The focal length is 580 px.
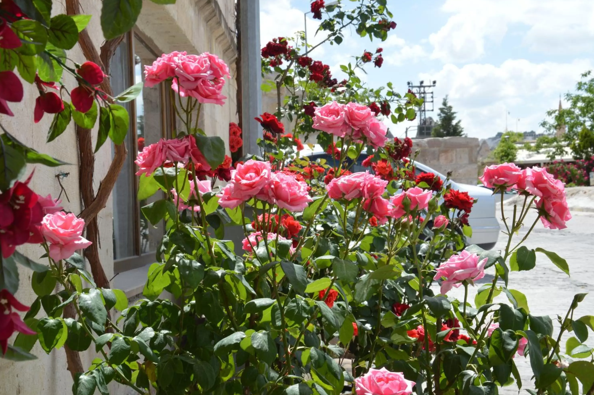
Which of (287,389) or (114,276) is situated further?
(114,276)

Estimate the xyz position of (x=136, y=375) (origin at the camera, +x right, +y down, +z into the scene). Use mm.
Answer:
(-527, 584, 1896)

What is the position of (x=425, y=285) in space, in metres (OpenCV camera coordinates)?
(0.57, 0.39, 2.55)

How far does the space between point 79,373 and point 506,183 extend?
136 centimetres

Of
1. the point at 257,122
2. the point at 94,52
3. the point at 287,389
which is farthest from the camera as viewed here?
the point at 257,122

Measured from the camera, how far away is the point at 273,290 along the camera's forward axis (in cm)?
165

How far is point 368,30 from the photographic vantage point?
5.06m

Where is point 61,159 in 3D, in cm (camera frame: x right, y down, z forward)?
(-82, -13, 202)

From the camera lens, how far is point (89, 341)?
152cm

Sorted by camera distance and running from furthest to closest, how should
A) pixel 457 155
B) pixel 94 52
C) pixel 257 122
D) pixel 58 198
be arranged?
pixel 457 155, pixel 257 122, pixel 94 52, pixel 58 198

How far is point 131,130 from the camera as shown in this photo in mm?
3464

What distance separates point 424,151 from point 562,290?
8.79 m

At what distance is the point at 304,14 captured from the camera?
18.5 ft

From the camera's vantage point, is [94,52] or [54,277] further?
[94,52]

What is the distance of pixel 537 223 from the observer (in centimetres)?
1528

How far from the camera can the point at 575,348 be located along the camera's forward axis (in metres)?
1.80

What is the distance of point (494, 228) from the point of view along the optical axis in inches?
338

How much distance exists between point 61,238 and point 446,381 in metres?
1.34

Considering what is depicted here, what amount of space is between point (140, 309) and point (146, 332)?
0.09 meters

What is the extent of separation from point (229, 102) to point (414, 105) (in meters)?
2.26

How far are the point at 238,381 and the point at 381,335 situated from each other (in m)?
0.97

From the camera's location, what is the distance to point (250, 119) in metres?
3.92

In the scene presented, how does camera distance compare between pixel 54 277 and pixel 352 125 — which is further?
pixel 352 125
